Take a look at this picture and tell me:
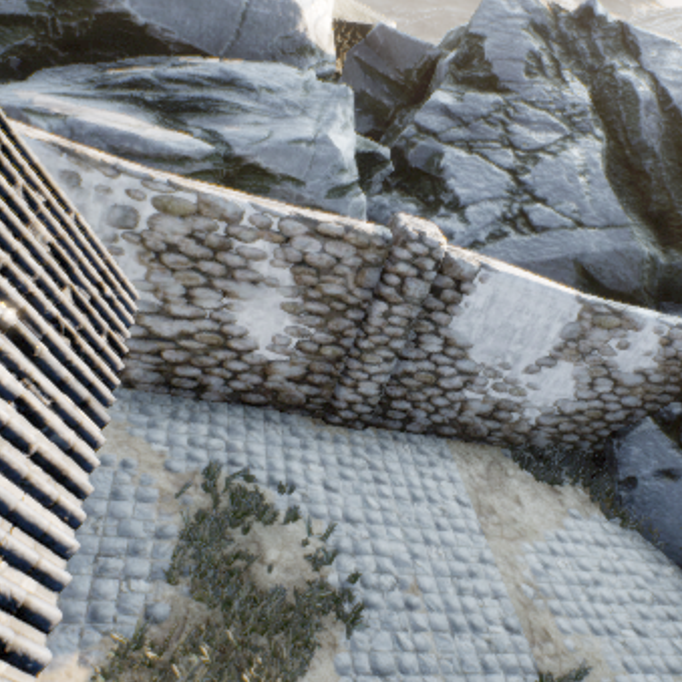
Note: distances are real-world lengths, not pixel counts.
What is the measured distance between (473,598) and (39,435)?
5.89 metres

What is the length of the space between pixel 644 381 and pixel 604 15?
11608 mm

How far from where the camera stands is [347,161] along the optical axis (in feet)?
40.8

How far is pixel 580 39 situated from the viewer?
54.2 feet

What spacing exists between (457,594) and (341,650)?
1.77 m

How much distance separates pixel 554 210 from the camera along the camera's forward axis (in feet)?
39.9

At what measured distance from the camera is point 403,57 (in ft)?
59.8

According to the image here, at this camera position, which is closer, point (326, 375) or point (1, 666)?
point (1, 666)

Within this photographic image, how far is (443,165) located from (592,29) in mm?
7263

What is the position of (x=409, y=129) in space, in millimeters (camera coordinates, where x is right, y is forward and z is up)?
(1560, 14150, 4685)

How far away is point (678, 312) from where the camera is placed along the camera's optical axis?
12.3m

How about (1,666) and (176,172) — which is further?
(176,172)

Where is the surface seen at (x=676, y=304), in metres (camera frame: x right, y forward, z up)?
(6.94, 12.52, 0.75)

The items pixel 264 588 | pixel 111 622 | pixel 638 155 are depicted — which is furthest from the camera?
pixel 638 155

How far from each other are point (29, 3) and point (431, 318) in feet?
36.1

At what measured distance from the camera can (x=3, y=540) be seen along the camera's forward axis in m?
2.89

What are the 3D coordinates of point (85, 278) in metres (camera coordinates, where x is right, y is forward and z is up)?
(-1.67, 4.54, 0.42)

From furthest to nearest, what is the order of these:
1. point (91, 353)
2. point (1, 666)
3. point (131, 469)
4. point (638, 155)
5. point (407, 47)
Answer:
point (407, 47), point (638, 155), point (131, 469), point (91, 353), point (1, 666)

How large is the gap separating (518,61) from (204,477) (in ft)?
42.2

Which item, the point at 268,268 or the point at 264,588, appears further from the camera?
the point at 268,268

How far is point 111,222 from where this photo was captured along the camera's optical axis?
25.6 ft

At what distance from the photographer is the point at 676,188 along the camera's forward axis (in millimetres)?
13436

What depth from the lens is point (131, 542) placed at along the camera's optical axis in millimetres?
7004
